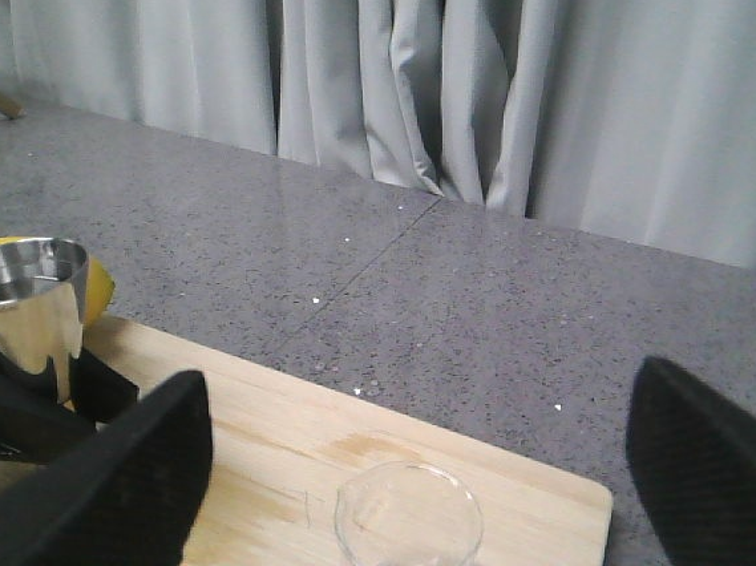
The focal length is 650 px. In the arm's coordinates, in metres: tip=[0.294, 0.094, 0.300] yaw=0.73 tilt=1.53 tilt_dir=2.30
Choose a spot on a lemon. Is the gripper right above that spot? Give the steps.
Lemon: pixel (100, 283)
Where the gripper would land: below the picture
Offset right in the picture: about -0.179 m
Offset up in the picture: about 0.237 m
Picture right, in the arm's axes = (cos(yaw), sin(yaw)) = (cos(0.73), sin(0.73)) = (0.745, 0.667)
Picture up, in the arm's axes = (-sin(yaw), cos(yaw)) = (-0.667, 0.745)
Move = offset right * picture right + offset up * picture up = -0.179 * (0.745, 0.667) + 0.237 * (-0.667, 0.745) = (-0.291, 0.057) m
New position = tip + move = (0.294, 0.094) + (-0.291, 0.057) = (0.003, 0.151) m
Length of the move = sqrt((-0.291)^2 + 0.057^2) = 0.297 m
Lined up (within 0.02 m)? 0.297 >= 0.02, so no
